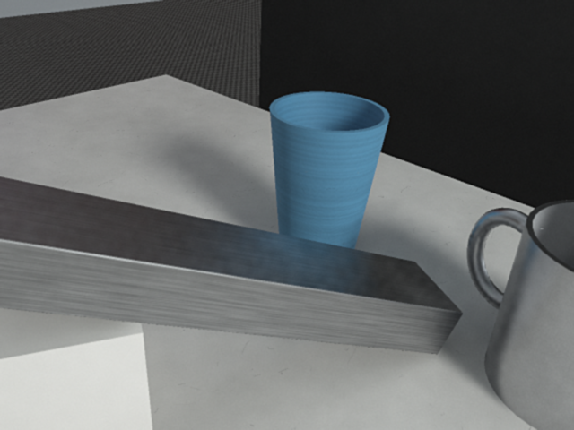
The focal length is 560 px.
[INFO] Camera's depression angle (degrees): 30
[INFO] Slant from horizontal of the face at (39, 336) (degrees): 0
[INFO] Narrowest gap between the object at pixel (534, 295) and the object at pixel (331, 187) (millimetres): 68
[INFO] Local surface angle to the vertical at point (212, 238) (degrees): 69
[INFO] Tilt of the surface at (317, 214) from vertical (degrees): 6
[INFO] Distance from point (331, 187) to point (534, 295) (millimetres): 130
